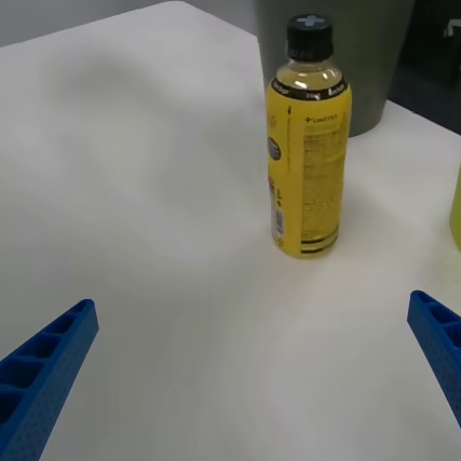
The cap at pixel (308,36): how wide?
(a) 47 mm
(b) 17 mm
(c) 28 mm
-> (c) 28 mm
Would you mind estimating how wide the bottle at pixel (308,108) is?
(a) 89 mm
(b) 59 mm
-> (b) 59 mm
please estimate depth for the bottle at pixel (308,108)
(a) 287 mm
(b) 136 mm
-> (a) 287 mm
